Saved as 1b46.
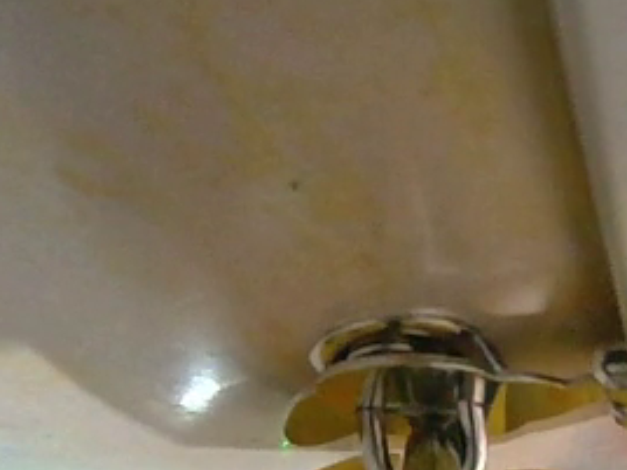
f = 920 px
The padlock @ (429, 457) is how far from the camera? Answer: 0.067 m
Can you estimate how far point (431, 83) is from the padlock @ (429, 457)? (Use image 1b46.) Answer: 0.030 m
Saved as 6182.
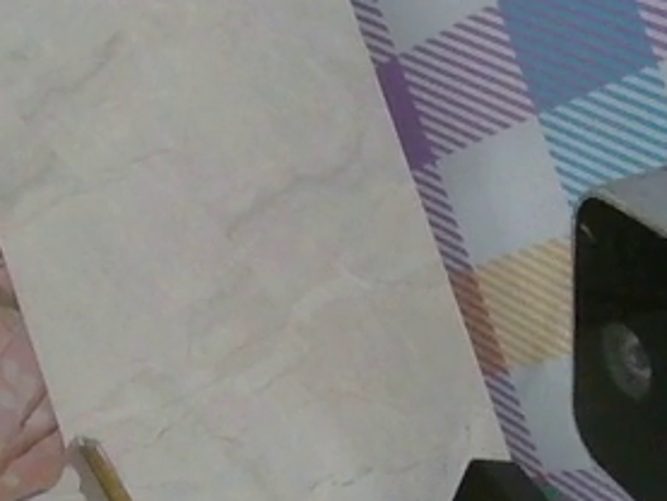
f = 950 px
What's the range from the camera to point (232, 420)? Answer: 0.509 m
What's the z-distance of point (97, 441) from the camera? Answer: 0.436 m
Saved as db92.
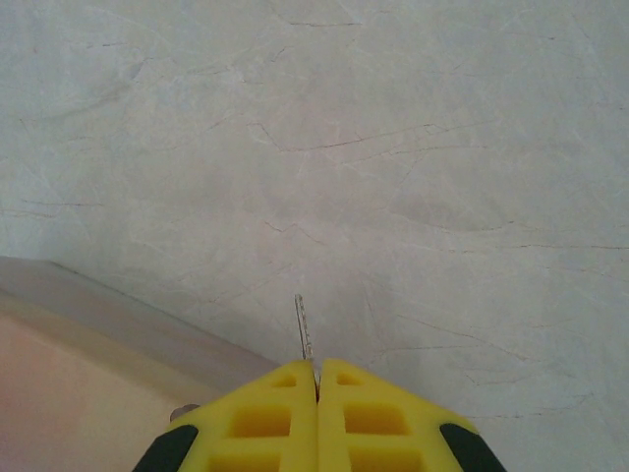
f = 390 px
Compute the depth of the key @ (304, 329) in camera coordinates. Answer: 0.174 m
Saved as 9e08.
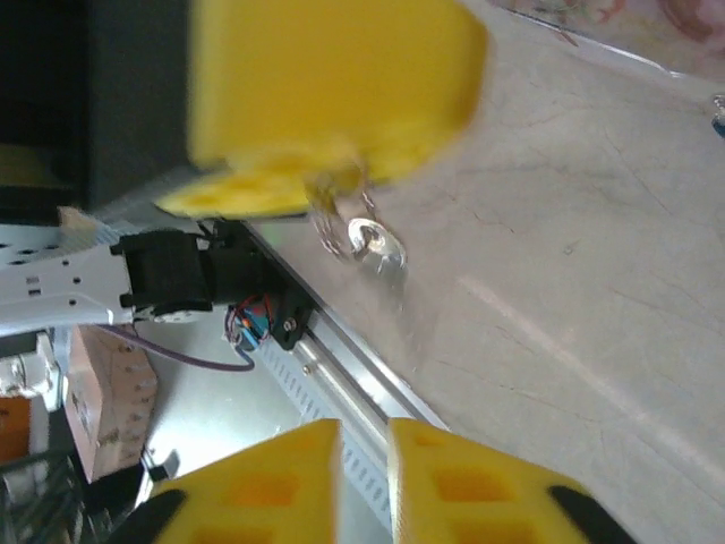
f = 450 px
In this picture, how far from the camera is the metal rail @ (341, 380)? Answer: 0.423 m
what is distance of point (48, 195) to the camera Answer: 0.102 m
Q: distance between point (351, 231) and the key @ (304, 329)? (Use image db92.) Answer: 0.050 m
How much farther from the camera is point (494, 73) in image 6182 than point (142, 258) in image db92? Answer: 0.550 m
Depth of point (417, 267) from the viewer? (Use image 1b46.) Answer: 0.065 m
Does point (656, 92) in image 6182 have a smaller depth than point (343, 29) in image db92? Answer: no
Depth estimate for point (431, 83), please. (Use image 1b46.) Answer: 0.050 m
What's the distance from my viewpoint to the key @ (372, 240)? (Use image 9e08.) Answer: 0.382 m
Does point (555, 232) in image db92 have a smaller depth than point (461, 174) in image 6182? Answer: yes
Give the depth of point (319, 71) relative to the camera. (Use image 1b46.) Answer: 0.050 m
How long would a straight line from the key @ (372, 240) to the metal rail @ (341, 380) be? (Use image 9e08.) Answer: 0.138 m
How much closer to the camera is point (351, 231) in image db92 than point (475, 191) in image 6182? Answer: 0.585 m
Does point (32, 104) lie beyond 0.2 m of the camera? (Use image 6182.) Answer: yes
